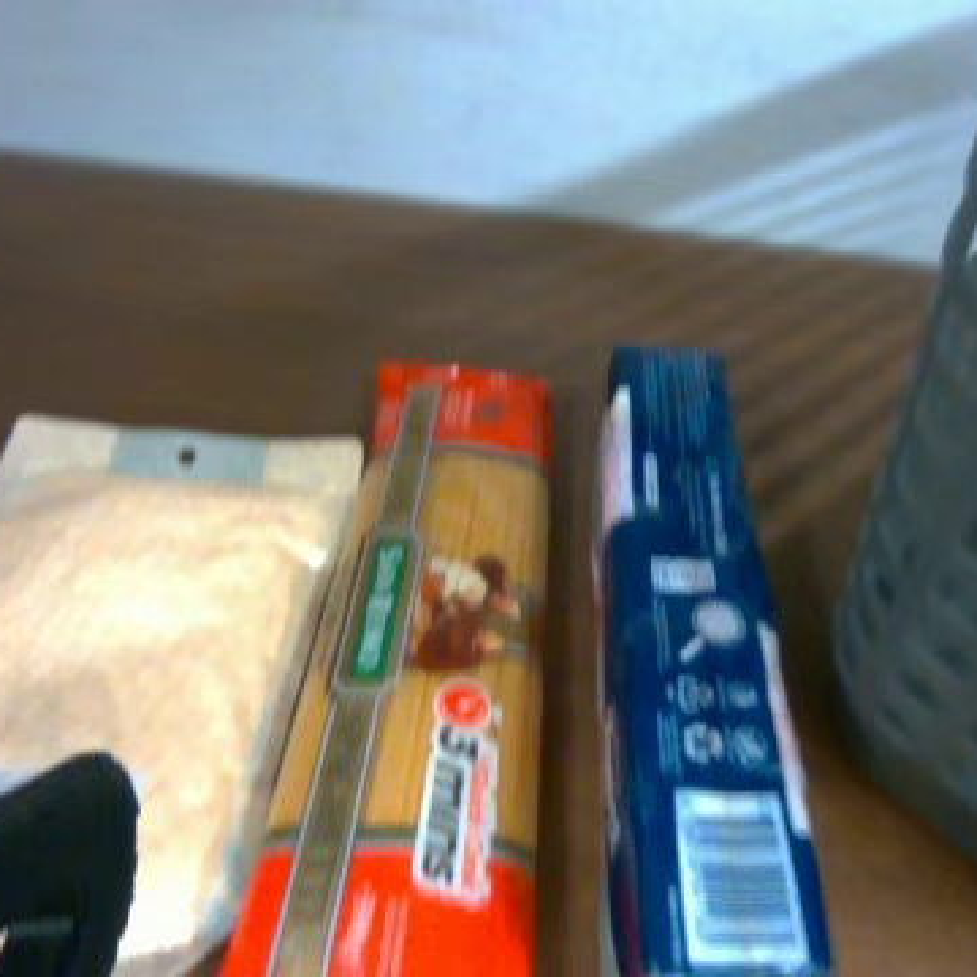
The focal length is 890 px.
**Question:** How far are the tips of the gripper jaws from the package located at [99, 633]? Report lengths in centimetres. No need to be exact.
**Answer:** 31 cm.

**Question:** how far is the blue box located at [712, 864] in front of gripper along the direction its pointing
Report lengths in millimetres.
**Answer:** About 95 mm, forward only.

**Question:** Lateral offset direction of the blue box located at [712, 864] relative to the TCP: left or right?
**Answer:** For the blue box located at [712, 864], it's right.

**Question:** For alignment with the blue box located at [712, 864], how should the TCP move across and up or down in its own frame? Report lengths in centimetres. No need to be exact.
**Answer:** Shift 3 cm right and 12 cm down.

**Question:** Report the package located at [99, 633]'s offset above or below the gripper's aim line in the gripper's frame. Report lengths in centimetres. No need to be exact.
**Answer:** Move the gripper 12 cm down.

